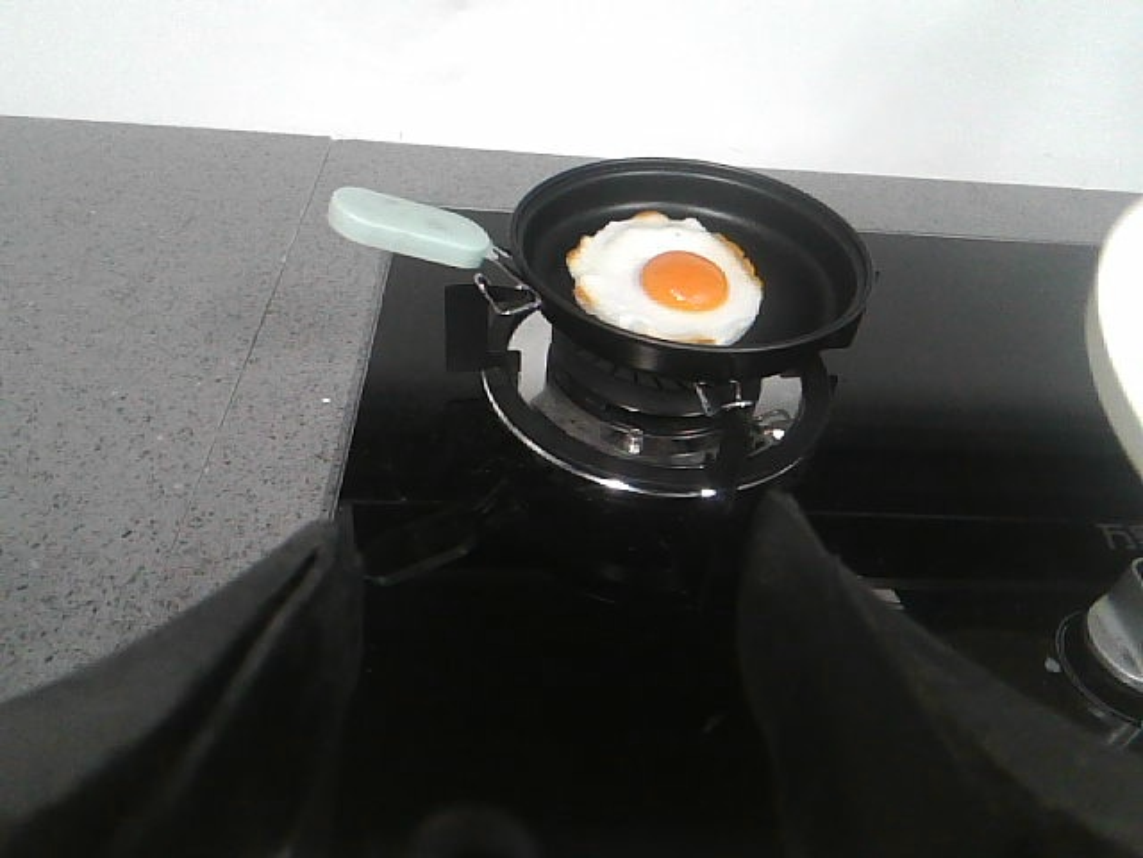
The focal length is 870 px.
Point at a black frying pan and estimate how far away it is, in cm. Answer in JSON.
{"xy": [808, 254], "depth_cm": 43.1}
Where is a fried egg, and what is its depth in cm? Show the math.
Pixel: (665, 277)
Opposite edges: (566, 258), (761, 293)
Span in pixels = √((761 − 566)² + (293 − 258)²) = 198 px
Physical span ≈ 9.1 cm
Distance = focal length × physical span / span in pixels = 870 × 9.1 / 198 = 40.0 cm
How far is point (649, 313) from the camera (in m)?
0.378
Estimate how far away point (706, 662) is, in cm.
32.9
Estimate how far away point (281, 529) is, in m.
0.365
